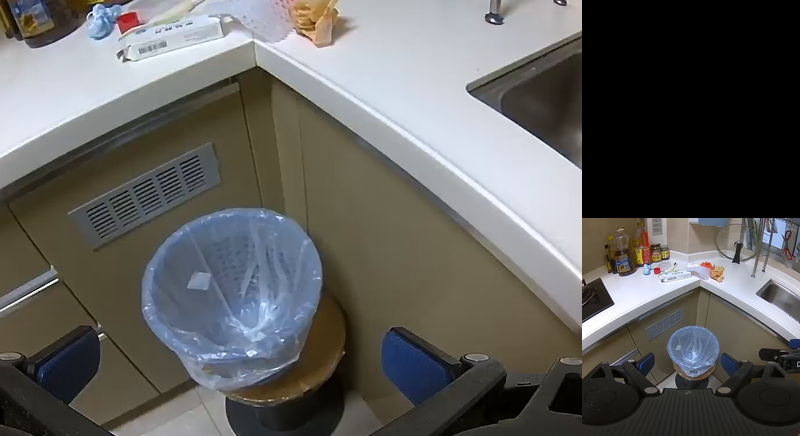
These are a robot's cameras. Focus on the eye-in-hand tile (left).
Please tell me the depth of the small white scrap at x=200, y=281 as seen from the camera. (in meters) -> 0.692 m.
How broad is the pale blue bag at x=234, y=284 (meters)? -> 0.241 m.
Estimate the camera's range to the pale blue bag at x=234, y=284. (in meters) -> 0.726 m.
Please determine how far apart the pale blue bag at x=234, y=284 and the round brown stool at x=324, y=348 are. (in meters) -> 0.186 m.
